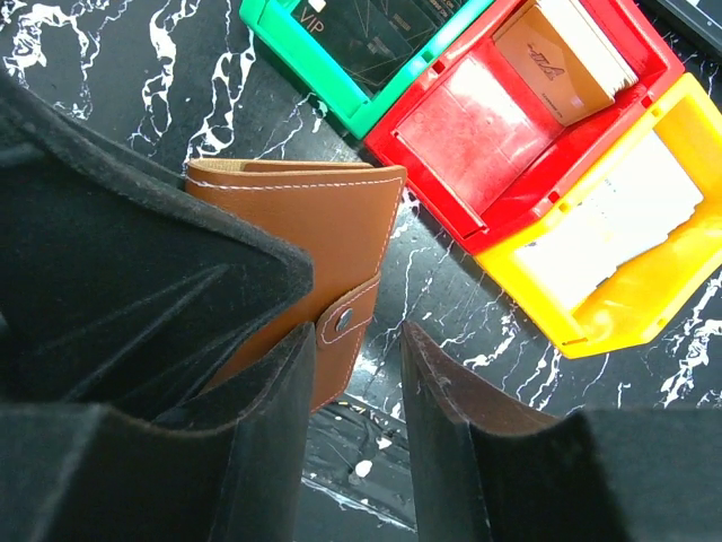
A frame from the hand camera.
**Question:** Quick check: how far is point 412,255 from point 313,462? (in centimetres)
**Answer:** approx. 19.8 centimeters

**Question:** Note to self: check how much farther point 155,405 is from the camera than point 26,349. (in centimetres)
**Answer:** approx. 2.0 centimeters

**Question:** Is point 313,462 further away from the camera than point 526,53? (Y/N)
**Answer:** Y

